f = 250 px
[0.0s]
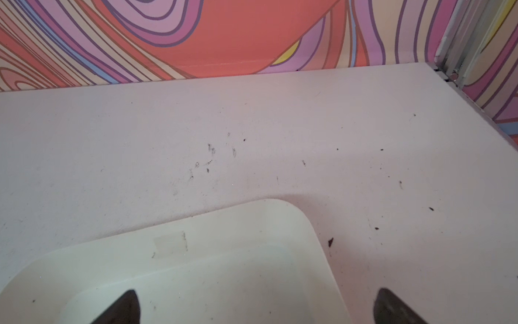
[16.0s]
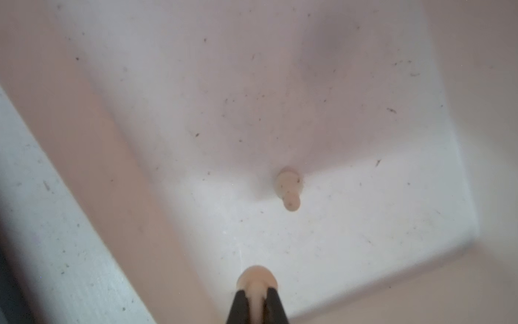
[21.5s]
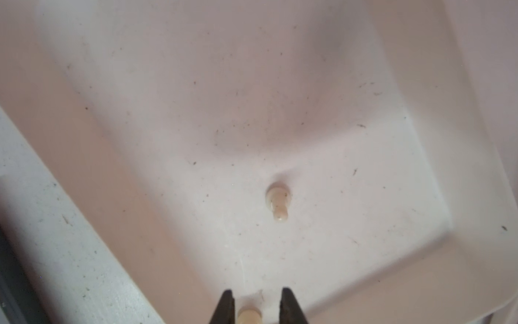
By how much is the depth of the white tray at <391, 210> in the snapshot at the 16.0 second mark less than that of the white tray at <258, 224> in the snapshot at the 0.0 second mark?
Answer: 1.2 in
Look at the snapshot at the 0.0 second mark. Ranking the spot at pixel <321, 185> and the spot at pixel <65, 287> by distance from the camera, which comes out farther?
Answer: the spot at pixel <321, 185>
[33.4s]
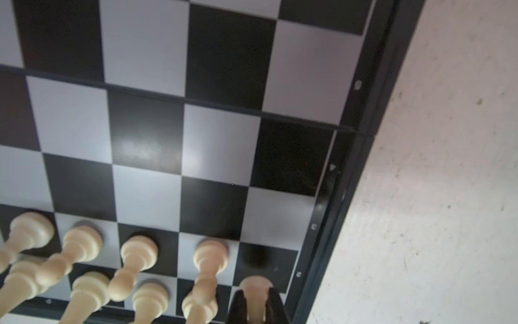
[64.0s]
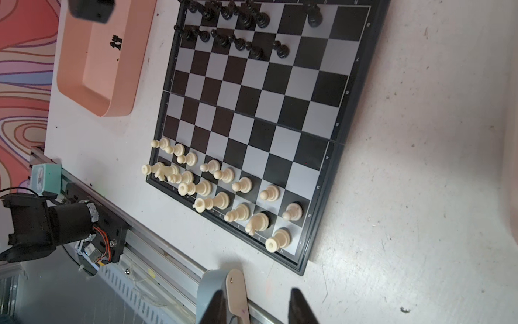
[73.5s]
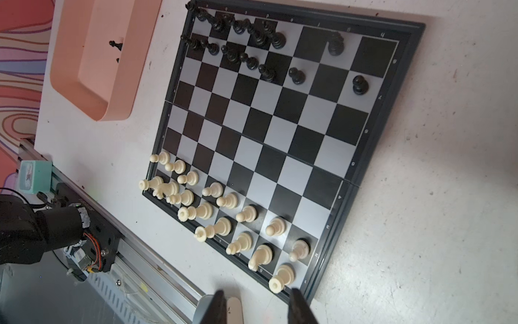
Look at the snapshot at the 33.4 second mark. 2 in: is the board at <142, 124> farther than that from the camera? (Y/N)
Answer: Y
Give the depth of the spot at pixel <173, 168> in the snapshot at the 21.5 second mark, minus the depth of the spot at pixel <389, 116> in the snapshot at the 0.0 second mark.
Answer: -5.3 in
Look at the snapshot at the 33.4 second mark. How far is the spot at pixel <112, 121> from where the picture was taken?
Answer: 3.6 in
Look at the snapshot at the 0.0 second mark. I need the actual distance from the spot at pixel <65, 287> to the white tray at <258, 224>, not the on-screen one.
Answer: 5.4 in
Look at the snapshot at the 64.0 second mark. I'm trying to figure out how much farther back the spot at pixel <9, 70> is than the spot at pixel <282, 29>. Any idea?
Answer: 11.1 in
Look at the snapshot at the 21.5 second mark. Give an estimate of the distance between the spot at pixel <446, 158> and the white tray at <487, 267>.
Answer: 2.6 in
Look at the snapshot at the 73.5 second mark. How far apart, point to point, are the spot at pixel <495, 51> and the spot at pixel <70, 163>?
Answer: 24.0 in
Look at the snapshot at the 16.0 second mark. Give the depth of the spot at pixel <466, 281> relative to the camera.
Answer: 5.8 in
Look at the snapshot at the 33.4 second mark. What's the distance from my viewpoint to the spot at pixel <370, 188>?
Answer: 4.9 in
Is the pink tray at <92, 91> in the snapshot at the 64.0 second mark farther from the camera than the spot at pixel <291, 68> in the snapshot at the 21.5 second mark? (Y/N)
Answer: Y
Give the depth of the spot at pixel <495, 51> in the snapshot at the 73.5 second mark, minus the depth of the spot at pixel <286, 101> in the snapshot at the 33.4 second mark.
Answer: 3.9 in
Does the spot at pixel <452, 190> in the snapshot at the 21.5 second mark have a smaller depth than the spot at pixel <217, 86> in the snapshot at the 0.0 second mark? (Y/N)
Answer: Y
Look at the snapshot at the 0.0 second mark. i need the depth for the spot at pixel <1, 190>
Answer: 9.9 in
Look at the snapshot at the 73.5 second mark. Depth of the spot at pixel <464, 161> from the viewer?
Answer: 7.6 in
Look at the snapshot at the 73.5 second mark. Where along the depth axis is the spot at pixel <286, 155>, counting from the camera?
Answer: 9.4 in
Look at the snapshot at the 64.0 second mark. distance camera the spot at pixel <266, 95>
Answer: 10.2 in
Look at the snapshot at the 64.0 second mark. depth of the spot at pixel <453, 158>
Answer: 7.9 in
